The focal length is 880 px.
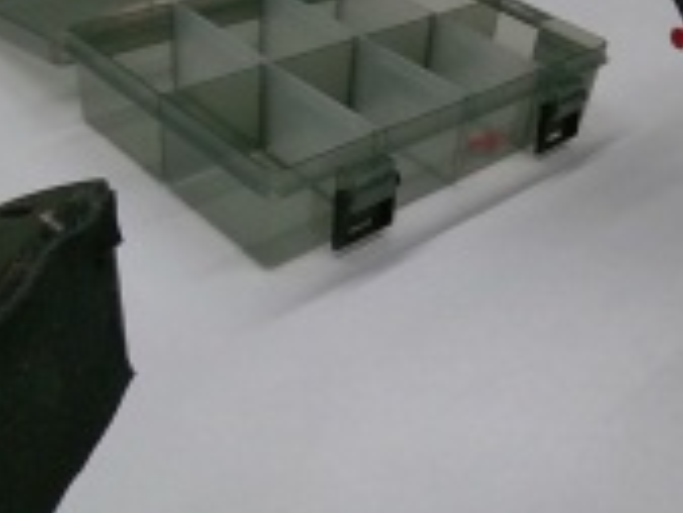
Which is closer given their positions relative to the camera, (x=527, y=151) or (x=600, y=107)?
(x=527, y=151)

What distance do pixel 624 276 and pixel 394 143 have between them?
0.099 metres

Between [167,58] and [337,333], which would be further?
[167,58]

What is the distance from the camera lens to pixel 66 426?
0.298 ft

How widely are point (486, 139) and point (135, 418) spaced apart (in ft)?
0.606

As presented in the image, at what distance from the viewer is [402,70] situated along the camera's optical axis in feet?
1.158

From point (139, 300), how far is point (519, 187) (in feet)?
0.531

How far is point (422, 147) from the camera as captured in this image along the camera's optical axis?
0.331 m

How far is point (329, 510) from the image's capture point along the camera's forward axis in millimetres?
231

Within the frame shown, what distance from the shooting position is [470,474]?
0.796ft

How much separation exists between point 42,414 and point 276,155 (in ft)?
0.898

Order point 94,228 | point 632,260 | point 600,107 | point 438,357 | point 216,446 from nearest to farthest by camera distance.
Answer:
point 94,228 → point 216,446 → point 438,357 → point 632,260 → point 600,107

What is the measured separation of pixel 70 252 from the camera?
88 millimetres

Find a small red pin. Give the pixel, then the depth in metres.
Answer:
[680, 38], 0.267 metres

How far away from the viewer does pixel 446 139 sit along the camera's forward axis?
0.338m

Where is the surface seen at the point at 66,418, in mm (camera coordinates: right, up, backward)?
(-27, -16, -90)

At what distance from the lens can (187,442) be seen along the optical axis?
0.803ft

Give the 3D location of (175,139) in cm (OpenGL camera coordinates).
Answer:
(-5.8, 4.2, -31.7)
